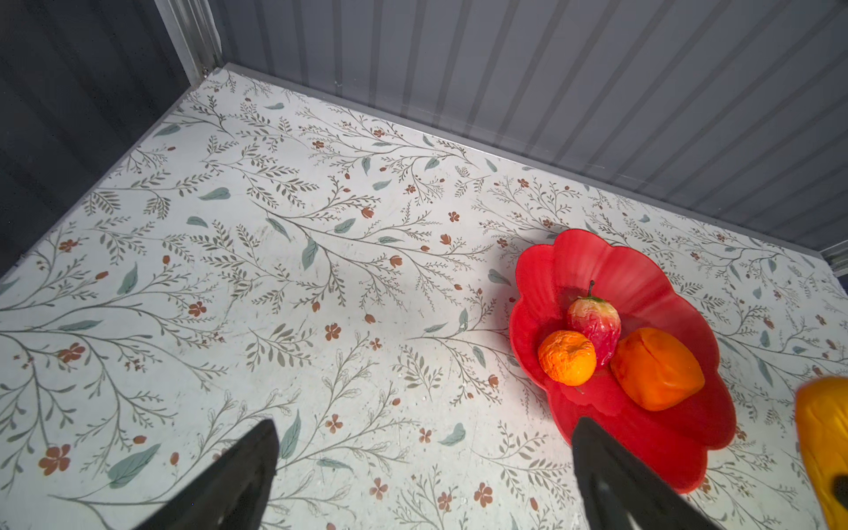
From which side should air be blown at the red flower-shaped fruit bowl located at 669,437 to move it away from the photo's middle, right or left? Left.
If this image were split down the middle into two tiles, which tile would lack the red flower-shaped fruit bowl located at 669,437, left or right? Left.
